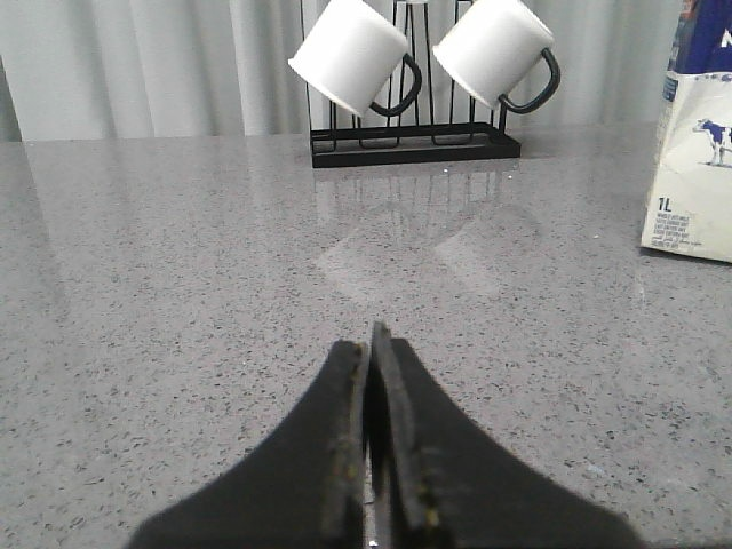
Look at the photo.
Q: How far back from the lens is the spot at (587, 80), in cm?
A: It's 76.1 cm away.
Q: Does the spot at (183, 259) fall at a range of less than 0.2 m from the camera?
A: Nope.
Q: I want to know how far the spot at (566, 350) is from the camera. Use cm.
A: Approximately 27.4 cm.
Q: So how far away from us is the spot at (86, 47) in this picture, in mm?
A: The spot at (86, 47) sits about 719 mm away.
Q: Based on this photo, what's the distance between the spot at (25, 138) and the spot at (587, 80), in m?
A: They're about 0.759 m apart.
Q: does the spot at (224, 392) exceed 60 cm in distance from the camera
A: Nope.
